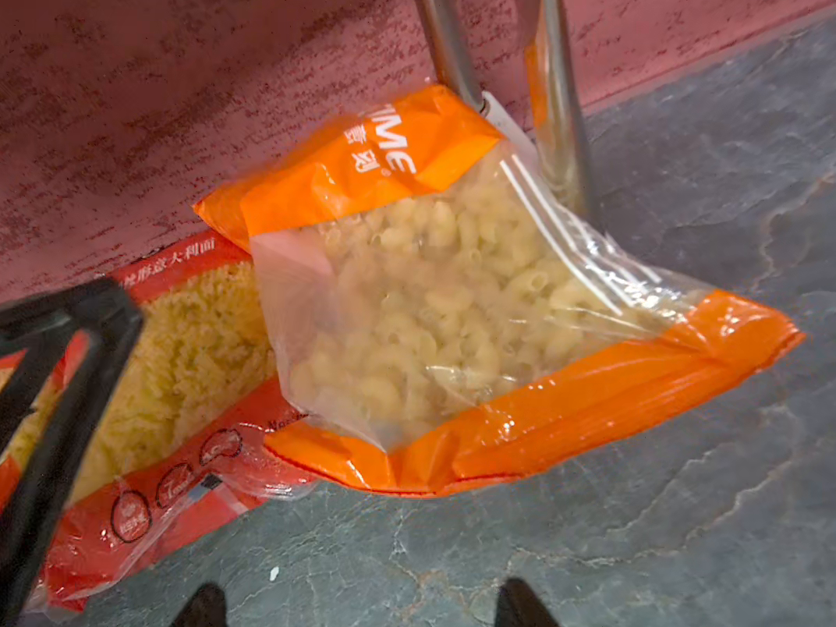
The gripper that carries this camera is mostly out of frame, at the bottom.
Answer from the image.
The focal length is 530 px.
Input: how far are the fingertips from the chrome post located at (557, 101), in mm?
Output: 166 mm.
Input: How much more forward travel do the fingers need to be level with the orange bag located at (464, 296), in mm?
Output: 135 mm.
Input: What side-to-side motion aligns the claw with the orange bag located at (464, 296), in mm?
Output: Right: 48 mm.
